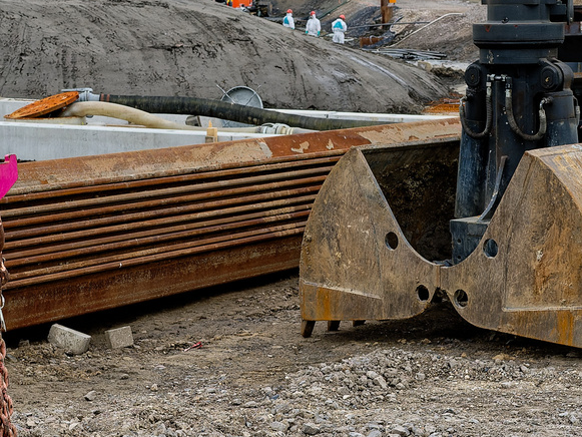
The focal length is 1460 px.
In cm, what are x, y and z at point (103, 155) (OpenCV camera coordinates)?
(-135, -45, 1062)

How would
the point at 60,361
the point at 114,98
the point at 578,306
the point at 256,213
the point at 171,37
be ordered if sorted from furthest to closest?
the point at 171,37
the point at 114,98
the point at 256,213
the point at 60,361
the point at 578,306

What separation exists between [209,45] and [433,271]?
26235mm

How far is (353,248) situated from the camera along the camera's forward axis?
843 centimetres

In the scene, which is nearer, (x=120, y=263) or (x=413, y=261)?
(x=413, y=261)

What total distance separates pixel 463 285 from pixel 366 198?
80 cm

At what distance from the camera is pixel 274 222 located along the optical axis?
11.7 m

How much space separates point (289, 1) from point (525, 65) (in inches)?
2221

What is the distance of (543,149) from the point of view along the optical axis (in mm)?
7829

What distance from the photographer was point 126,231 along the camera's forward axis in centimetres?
1041

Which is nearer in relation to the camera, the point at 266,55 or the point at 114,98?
the point at 114,98

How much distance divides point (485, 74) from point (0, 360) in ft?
14.9

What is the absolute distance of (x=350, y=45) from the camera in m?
40.5

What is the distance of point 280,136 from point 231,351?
3.21 meters

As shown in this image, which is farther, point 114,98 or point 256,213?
point 114,98

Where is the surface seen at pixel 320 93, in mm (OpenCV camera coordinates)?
(652, -2778, 32522)

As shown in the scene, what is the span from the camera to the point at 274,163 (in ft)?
38.7

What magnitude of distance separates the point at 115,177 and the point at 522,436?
15.4 ft

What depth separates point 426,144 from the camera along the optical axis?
9354mm

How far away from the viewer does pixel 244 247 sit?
11407mm

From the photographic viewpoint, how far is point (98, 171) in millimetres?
10351

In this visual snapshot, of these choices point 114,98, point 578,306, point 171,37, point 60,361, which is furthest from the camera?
point 171,37

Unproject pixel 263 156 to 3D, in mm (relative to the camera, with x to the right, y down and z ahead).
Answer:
(-216, -497, 11798)
